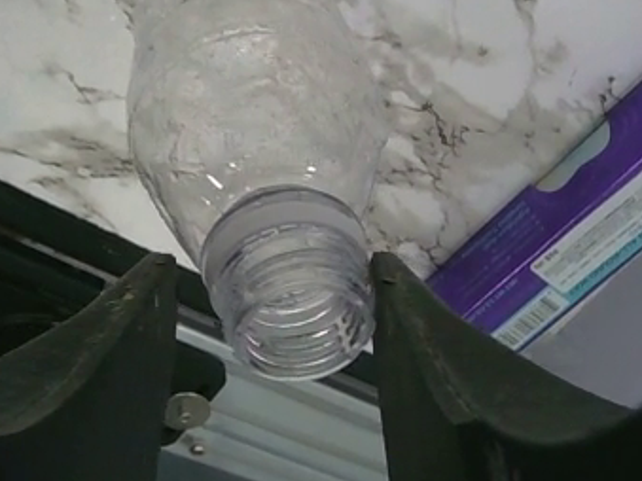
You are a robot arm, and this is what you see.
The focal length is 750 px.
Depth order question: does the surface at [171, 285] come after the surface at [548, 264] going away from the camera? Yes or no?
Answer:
no
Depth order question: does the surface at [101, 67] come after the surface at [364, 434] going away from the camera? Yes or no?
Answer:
no
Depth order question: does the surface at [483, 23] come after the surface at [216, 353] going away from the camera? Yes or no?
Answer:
no
